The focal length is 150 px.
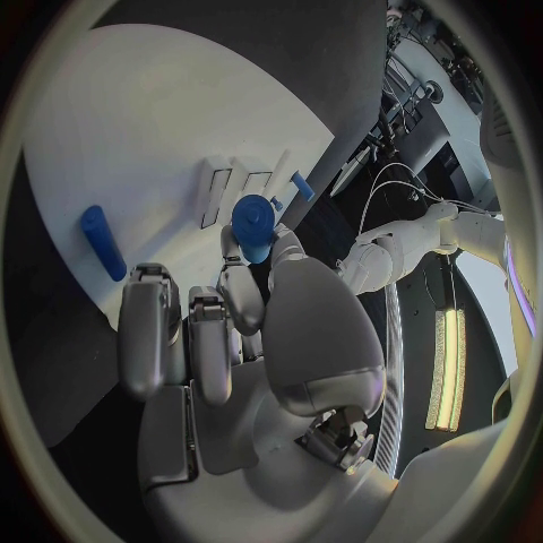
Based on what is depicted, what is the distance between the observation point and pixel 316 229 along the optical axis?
158.1 cm

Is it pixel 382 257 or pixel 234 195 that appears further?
pixel 382 257

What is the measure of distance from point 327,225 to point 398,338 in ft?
5.672

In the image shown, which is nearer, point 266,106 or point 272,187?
point 266,106

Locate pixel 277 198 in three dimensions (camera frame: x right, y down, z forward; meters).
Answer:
(0.017, -0.102, 0.258)

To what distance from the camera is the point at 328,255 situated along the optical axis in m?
1.539

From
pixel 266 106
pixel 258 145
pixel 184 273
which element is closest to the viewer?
pixel 266 106

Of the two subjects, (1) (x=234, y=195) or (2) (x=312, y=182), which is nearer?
(1) (x=234, y=195)

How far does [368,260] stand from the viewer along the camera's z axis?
266 mm

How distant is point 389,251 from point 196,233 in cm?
36.7

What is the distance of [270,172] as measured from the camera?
5.83 inches

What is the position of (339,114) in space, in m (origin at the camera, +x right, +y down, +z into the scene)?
(0.129, -0.223, 0.199)

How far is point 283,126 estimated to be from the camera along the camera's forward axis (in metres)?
0.133

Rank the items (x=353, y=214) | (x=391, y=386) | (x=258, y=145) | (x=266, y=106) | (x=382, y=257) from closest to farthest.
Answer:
(x=266, y=106)
(x=258, y=145)
(x=382, y=257)
(x=391, y=386)
(x=353, y=214)

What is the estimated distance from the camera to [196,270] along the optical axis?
0.220 meters

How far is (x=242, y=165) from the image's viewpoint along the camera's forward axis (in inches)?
4.75

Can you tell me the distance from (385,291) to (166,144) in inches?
139.49

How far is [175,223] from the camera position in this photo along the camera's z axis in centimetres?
12.1

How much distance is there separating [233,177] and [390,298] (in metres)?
3.293

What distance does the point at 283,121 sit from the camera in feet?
0.419

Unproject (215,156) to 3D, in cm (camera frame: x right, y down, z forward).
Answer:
(-4.2, -7.3, 10.5)

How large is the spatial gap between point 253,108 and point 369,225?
312.2 centimetres

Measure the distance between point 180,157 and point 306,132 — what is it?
0.169 m
